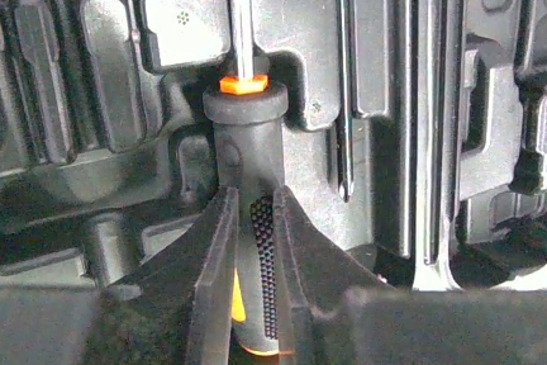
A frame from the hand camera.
To centre the tool case at column 57, row 27 in view, should the wrist camera pan left or right?
=> left
Want the tool case at column 57, row 27 closer to the image centre? Push it from which side, left or right?
=> left
